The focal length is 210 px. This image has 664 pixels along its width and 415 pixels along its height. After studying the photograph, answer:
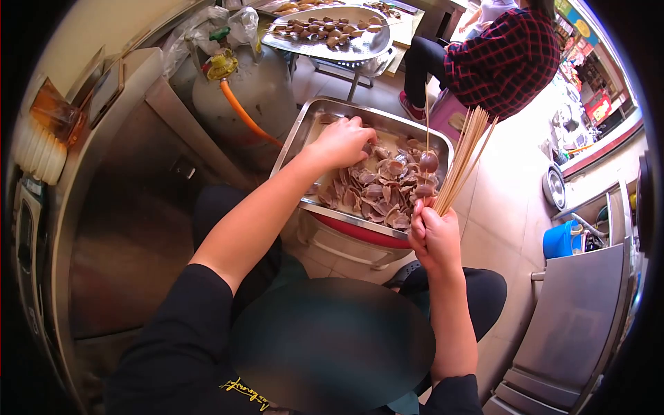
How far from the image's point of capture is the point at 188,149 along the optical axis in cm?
43.6

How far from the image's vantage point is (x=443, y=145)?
426 mm

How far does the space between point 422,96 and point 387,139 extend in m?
0.73

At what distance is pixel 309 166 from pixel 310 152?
3.0 cm

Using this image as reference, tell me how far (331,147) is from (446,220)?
216 millimetres

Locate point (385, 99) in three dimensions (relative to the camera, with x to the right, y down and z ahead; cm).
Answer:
(32.4, -60.3, 109.0)

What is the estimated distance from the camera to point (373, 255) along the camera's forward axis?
859 mm

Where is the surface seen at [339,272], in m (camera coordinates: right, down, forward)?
(0.046, 0.284, 0.859)

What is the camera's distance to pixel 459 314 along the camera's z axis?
0.25 meters

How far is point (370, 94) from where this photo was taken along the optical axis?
113.0 cm

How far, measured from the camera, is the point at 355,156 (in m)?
0.37

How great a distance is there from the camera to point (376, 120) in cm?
47.7

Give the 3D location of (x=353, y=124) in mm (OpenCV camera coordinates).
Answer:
(47, -151, 381)

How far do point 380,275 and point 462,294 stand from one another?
2.014ft

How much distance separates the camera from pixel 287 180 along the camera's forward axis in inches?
11.86

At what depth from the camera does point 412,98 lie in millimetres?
979
